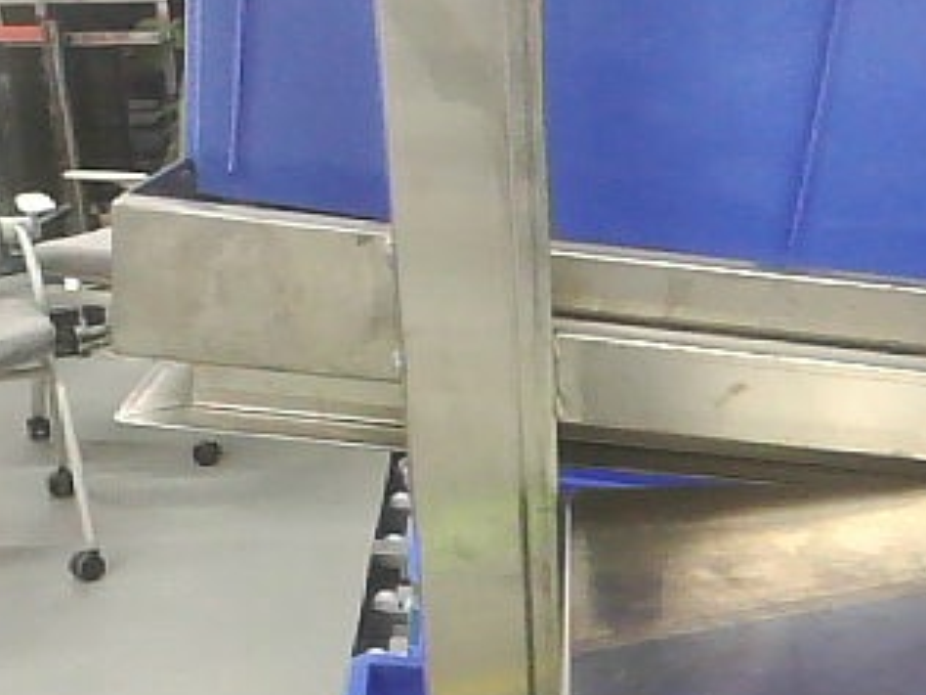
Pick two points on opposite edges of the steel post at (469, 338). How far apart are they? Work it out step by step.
Physical span ≈ 5.9 cm
Edge pixels: (402, 343), (551, 334)
Span in pixels = √((551 - 402)² + (343 - 334)²) = 149 px
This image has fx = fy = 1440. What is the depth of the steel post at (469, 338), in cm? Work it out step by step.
Depth = focal length · physical span / span in pixels = 1440 · 5.9 / 149 = 57.0 cm
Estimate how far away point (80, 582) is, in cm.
262.8
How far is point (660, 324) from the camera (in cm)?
63.9
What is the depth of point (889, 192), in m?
0.731
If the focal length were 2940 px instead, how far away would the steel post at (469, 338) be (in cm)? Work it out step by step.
Depth = focal length · physical span / span in pixels = 2940 · 5.9 / 149 = 116.4 cm
